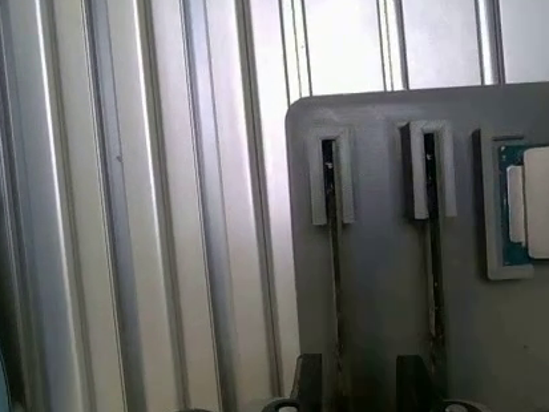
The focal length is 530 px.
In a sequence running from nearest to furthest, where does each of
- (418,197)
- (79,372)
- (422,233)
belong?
(418,197), (422,233), (79,372)

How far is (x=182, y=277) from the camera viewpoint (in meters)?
0.221

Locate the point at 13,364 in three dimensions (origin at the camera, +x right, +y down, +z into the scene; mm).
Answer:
(-108, 66, 227)

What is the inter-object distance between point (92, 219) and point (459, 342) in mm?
158

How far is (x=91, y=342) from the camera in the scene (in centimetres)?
22.4

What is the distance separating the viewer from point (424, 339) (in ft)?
0.670

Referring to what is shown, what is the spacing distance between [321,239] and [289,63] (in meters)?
0.074

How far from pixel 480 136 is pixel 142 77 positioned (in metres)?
0.137

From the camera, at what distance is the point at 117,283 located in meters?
0.224

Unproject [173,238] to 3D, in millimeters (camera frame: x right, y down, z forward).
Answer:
(-41, 14, 221)

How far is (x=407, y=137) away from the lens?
18.7cm

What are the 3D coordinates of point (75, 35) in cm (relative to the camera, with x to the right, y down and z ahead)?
(-8.2, -7.1, 22.3)

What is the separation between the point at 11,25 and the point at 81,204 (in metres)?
0.080

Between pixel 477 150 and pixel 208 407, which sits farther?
pixel 208 407

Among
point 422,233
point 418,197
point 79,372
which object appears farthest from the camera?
point 79,372

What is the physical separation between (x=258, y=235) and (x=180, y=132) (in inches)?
2.11

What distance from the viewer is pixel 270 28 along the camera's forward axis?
0.708 ft

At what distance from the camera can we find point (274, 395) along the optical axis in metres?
0.217

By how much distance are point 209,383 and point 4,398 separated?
7.5 cm

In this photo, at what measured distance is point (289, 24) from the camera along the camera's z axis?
0.217 meters

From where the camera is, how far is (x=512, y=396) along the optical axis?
0.202 m

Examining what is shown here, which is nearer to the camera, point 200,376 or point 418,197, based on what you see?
point 418,197
